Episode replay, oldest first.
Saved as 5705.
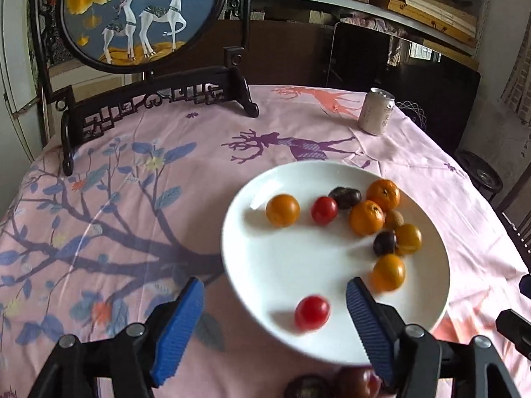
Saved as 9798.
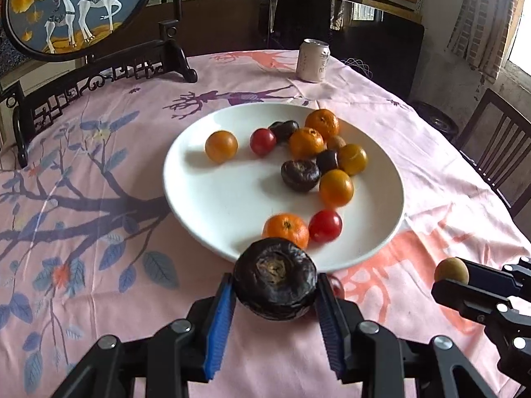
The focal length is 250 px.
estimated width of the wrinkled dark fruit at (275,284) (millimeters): 40
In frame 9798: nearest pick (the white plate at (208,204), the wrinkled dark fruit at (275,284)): wrinkled dark fruit
